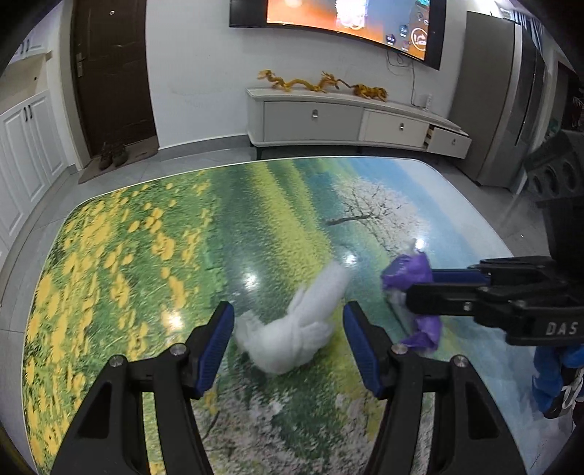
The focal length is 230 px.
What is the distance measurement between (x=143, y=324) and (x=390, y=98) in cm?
186.0

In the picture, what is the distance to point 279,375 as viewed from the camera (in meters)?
0.112

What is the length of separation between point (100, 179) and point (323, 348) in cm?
178.8

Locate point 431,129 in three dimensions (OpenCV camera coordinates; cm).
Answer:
(102.1, -82.8, 120.5)

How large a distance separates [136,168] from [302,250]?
155.2 cm

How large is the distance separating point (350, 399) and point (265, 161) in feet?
0.876

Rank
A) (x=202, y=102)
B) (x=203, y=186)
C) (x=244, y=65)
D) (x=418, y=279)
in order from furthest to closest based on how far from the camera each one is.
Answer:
(x=202, y=102) → (x=244, y=65) → (x=203, y=186) → (x=418, y=279)

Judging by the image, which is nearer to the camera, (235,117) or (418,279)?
(418,279)

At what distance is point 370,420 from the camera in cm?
9.3

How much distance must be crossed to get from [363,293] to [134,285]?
0.570 feet

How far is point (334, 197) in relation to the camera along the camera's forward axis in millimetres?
227

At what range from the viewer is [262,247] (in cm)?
17.6

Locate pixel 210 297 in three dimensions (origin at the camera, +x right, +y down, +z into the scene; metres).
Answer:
(-0.054, 0.035, 0.144)

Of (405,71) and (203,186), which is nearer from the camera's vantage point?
(203,186)

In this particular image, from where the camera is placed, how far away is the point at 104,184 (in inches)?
43.04

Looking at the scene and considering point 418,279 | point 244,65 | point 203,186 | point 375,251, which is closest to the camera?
point 418,279

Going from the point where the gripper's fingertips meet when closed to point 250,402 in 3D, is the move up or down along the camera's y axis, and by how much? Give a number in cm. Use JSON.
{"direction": "down", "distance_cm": 5.1}

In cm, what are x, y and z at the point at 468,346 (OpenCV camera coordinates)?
(13.9, 7.8, 11.8)

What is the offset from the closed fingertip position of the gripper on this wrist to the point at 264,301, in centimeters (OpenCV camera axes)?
(-1.6, 0.2, 1.4)

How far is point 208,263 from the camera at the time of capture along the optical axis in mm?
162

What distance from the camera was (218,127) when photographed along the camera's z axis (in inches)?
48.20

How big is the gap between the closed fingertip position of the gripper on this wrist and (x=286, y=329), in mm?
27

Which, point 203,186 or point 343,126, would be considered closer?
point 203,186

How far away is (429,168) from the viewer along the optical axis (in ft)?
1.032

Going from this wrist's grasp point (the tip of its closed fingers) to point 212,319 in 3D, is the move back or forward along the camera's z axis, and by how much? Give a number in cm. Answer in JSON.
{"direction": "back", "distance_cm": 3.4}

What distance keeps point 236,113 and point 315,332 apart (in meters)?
1.421

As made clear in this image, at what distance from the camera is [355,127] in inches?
45.38
